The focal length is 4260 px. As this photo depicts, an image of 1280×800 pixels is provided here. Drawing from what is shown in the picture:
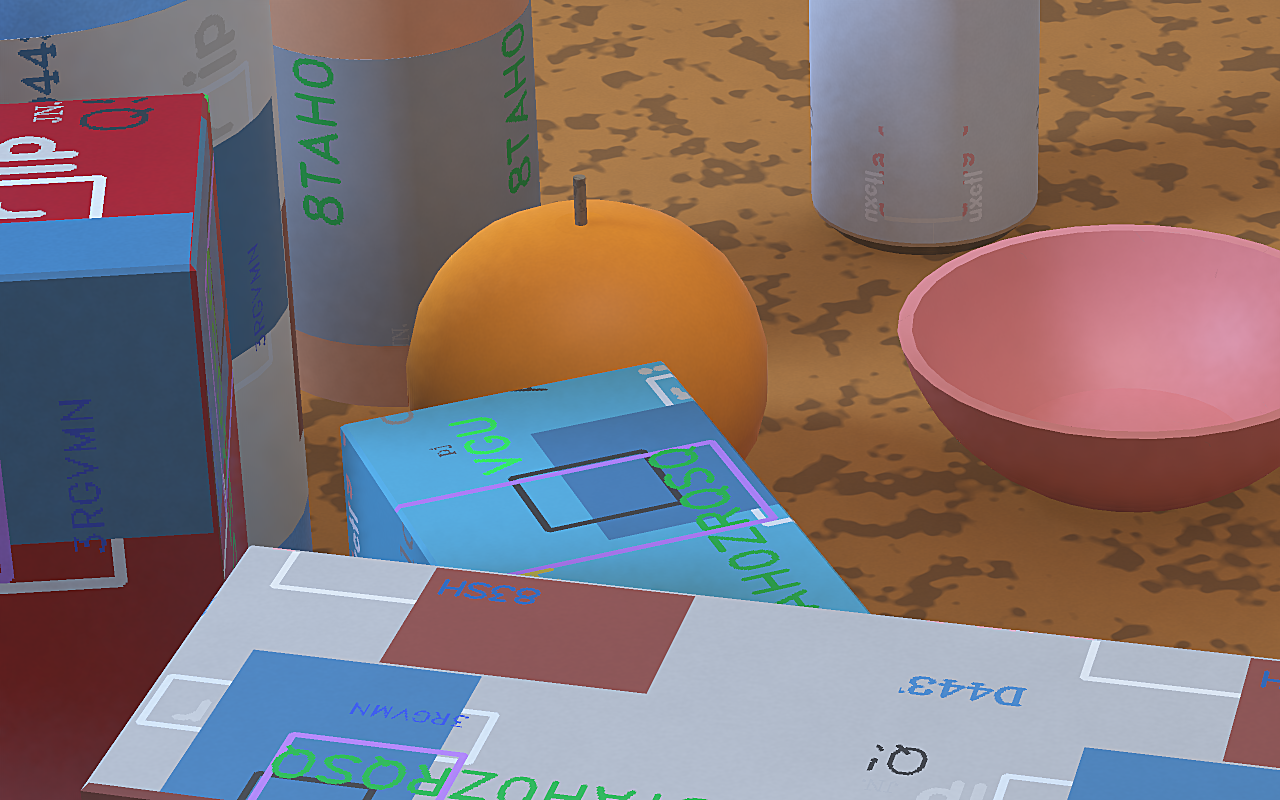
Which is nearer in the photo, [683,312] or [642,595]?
[642,595]

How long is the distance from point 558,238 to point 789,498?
0.082 m

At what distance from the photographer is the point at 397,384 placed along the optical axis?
0.926 meters

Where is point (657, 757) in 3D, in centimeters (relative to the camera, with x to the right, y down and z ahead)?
(0.2, 4.3, 51.2)

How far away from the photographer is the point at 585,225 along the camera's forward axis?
85.0 cm

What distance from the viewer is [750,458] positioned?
2.964 feet

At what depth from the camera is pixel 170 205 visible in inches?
25.05

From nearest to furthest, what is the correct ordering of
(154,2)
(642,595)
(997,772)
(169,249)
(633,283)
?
(997,772) → (642,595) → (169,249) → (154,2) → (633,283)

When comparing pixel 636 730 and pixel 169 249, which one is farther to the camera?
pixel 169 249

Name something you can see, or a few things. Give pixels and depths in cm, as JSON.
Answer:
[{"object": "bowl", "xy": [1107, 362], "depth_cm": 92.0}]

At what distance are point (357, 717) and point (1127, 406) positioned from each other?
16.26 inches

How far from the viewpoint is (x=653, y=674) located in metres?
0.529

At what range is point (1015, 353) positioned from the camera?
91.6 cm

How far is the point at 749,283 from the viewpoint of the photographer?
976mm

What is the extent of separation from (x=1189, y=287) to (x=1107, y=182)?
0.333 ft

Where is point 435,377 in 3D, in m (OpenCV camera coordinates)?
(-0.041, -0.004, 0.846)

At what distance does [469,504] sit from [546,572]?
2.8 cm

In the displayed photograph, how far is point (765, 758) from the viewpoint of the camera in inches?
20.13
